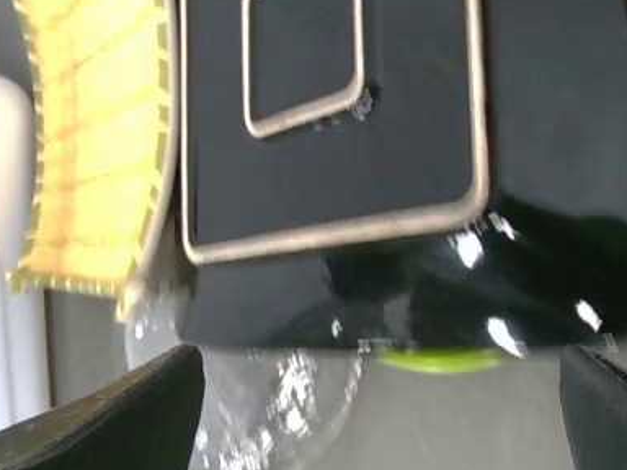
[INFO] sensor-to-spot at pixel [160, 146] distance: 11.2 inches
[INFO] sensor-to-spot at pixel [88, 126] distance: 15.2 inches
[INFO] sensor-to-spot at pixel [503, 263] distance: 6.4 inches
